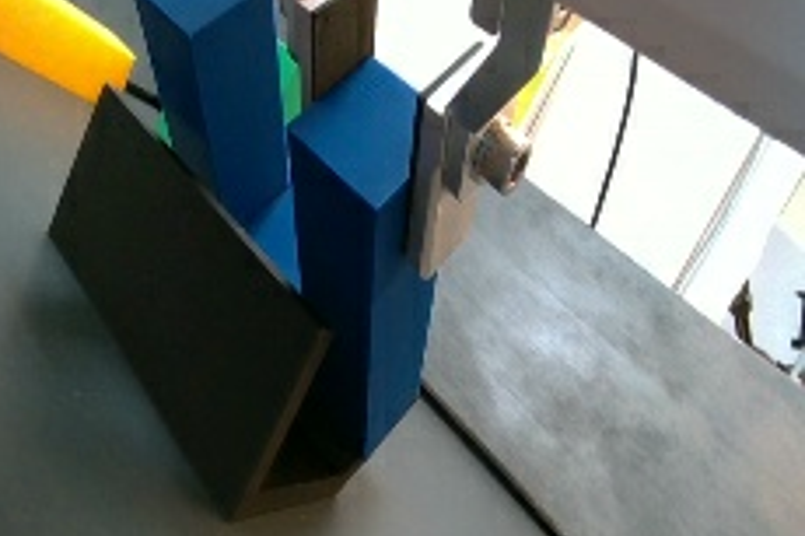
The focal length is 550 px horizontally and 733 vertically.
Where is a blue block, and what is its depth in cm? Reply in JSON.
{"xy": [204, 12], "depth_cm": 15.4}
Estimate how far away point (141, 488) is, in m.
0.14
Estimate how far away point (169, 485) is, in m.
0.15
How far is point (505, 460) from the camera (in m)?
0.34
